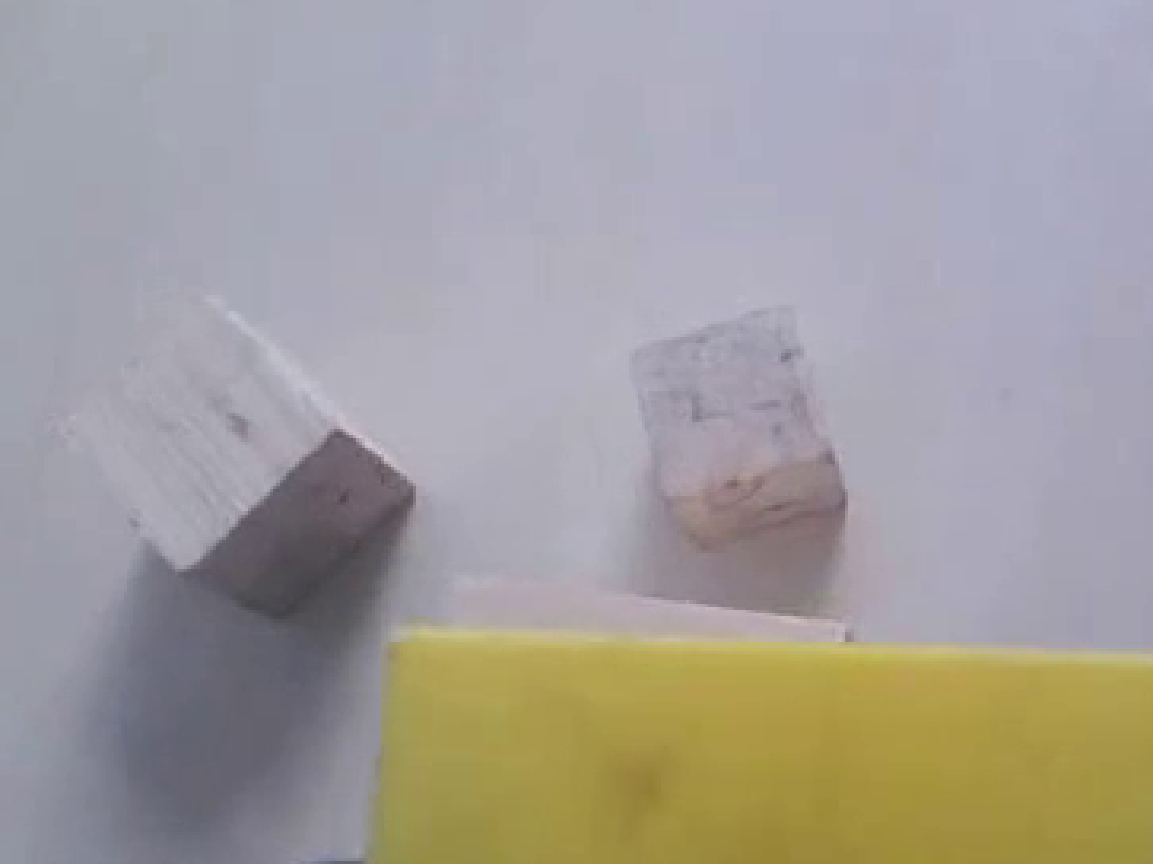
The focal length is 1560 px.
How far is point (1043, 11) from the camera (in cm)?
41.0
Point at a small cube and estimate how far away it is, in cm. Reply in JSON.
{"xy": [728, 401], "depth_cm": 35.2}
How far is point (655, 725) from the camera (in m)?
0.111
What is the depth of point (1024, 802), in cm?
10.9
